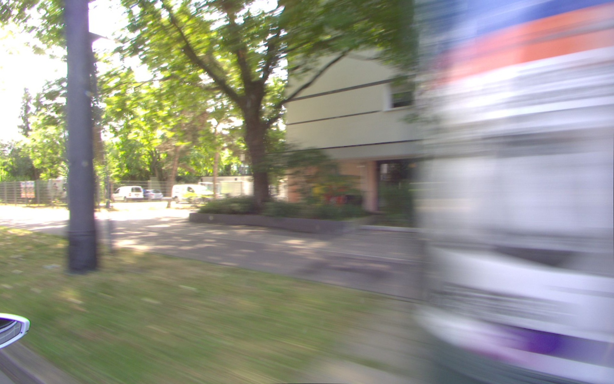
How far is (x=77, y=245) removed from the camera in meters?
5.39

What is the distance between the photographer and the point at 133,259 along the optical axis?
6272mm

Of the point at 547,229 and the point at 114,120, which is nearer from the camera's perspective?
the point at 547,229

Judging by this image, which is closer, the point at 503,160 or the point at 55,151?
the point at 503,160

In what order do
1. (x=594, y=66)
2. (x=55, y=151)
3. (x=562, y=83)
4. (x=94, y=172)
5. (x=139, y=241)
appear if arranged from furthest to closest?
(x=55, y=151) → (x=139, y=241) → (x=94, y=172) → (x=562, y=83) → (x=594, y=66)

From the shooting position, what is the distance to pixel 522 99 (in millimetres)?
1605

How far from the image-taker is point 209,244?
24.5ft

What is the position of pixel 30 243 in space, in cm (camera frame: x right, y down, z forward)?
(-737, 117, 837)

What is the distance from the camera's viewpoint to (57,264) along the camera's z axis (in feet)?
19.9

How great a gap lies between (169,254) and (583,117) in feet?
22.2

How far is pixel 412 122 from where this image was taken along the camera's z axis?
922 cm

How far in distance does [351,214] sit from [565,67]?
8.18m

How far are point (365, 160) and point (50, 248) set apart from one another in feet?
41.0

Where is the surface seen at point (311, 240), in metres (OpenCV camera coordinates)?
(0.10, 1.01, 7.74)

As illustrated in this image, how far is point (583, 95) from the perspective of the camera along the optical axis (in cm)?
151

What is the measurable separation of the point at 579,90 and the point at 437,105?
0.77 meters

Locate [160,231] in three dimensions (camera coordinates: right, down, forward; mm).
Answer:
(-4556, 987, 9709)

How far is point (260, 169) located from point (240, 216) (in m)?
1.79

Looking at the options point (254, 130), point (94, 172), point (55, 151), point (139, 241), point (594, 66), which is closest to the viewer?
point (594, 66)

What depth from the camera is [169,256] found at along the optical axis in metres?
6.36

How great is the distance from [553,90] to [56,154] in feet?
119

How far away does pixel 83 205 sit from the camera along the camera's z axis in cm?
546

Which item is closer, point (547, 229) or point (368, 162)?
point (547, 229)
